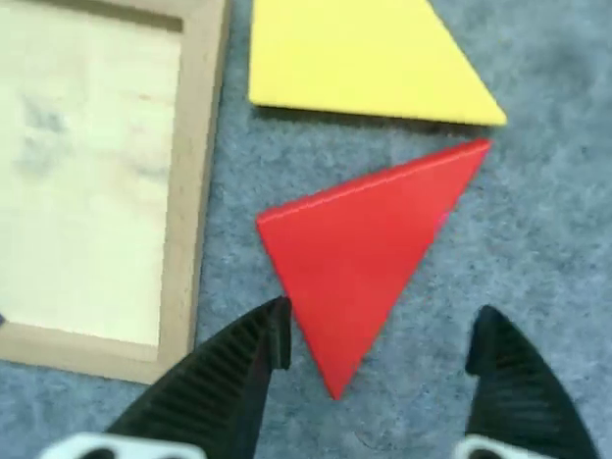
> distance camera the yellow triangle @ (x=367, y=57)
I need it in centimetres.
11.2 cm
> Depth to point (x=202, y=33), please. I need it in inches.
4.4 in
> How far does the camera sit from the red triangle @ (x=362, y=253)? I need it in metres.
0.131 m
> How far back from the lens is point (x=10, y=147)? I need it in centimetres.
13.2 cm
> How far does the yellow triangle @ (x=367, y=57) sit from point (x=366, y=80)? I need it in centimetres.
0.6 cm
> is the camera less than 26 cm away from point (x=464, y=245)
yes
